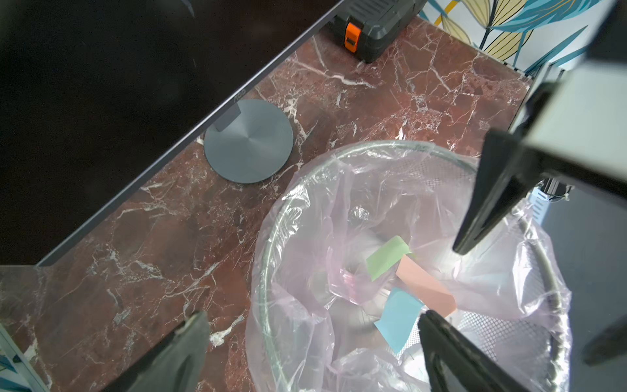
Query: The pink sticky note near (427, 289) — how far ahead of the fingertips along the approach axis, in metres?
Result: 0.123 metres
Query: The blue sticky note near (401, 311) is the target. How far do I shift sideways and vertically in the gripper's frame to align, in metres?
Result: right 0.127 metres / down 0.192 metres
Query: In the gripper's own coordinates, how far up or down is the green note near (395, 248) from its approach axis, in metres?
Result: down 0.107 metres
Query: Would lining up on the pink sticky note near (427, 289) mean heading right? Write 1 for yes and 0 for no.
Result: 1
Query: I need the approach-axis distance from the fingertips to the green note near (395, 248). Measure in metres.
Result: 0.173 metres
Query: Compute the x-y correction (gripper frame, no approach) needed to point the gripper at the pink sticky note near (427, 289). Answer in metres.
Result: right 0.137 metres / down 0.123 metres
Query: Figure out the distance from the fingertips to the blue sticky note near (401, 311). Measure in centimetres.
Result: 27.3 centimetres
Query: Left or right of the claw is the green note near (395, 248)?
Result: right
